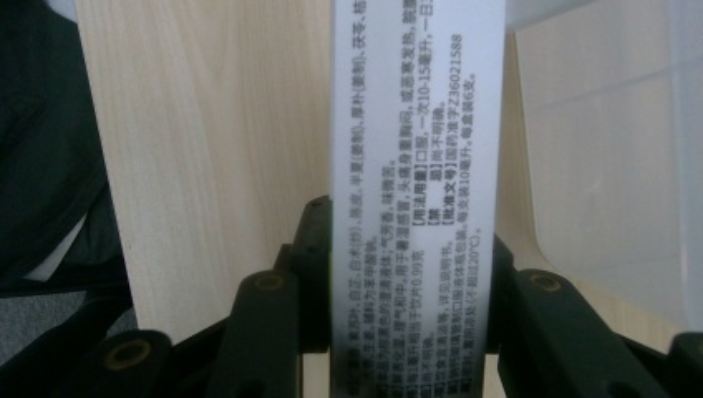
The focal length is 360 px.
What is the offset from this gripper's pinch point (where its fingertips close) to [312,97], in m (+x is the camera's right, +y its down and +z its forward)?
(-0.029, -0.059, 0.073)

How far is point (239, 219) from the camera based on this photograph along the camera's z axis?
19.1 centimetres

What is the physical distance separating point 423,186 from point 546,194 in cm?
16.3

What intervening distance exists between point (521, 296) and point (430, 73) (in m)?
0.05

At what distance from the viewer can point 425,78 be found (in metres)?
0.07

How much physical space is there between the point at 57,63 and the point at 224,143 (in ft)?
0.43

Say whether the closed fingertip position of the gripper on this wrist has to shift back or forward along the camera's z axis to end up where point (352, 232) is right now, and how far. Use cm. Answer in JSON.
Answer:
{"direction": "back", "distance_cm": 4.3}

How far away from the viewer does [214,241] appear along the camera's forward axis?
0.627 feet

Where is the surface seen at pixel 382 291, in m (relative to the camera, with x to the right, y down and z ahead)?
(0.006, 0.018, 0.070)

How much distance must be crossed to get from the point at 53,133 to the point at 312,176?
0.16 metres

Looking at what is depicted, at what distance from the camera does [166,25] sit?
17.6cm

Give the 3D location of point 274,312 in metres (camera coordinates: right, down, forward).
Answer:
(-0.014, 0.021, 0.067)

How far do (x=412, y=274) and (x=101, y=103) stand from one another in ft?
0.61

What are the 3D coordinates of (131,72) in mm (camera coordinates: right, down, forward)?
(-108, -63, 177)

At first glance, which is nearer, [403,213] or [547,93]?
[403,213]

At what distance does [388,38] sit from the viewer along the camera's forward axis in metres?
0.06

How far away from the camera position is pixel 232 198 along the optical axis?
0.620 ft

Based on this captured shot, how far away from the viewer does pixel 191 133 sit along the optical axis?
0.18 m

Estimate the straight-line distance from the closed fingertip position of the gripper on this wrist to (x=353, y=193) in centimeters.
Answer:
4.5

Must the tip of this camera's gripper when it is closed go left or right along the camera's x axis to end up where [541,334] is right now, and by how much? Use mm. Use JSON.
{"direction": "right", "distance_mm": 24}

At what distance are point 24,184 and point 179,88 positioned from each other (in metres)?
0.12

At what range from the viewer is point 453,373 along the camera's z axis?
74 mm

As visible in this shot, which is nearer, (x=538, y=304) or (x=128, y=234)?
(x=538, y=304)

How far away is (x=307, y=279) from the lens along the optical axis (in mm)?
81

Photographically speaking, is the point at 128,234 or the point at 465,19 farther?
the point at 128,234
